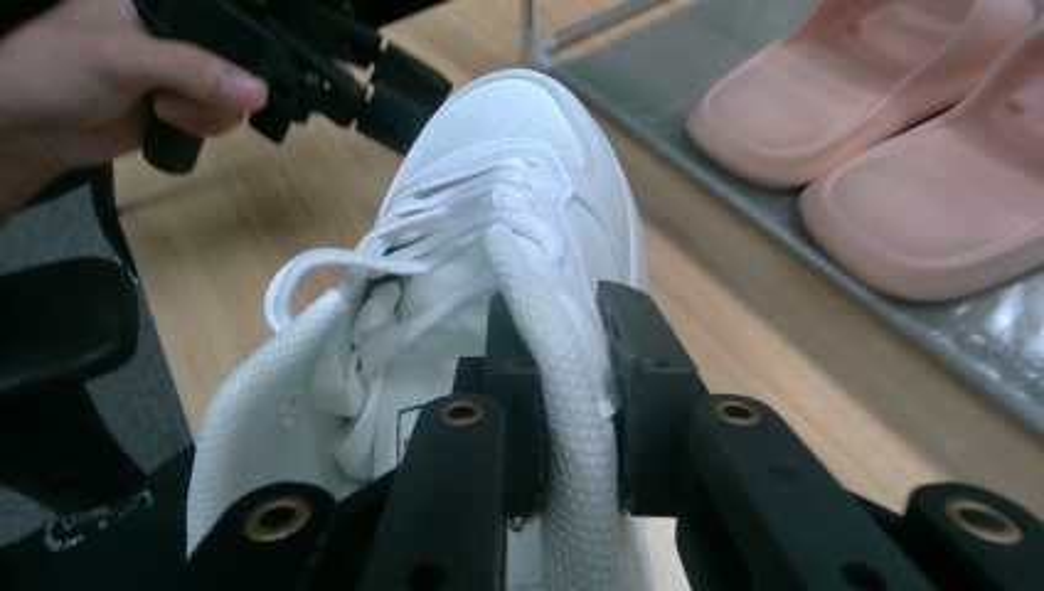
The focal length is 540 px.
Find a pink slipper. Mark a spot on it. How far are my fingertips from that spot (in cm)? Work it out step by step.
Where the fingertips would meet: at (563, 326), depth ≈ 11.2 cm
Pink slipper: at (927, 213), depth ≈ 25.6 cm
Forward = object depth - fingertip depth = 25.6 - 11.2 = 14.4 cm
Right of the fingertips ≈ 18.7 cm
Down from the fingertips ≈ -4.6 cm
Straight-line distance = √(forward² + right² + down²) = √(14.4² + 18.7² + (-4.6)²) = 24.0 cm
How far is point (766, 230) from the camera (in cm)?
29.2
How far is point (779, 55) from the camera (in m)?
0.334
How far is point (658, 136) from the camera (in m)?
0.338
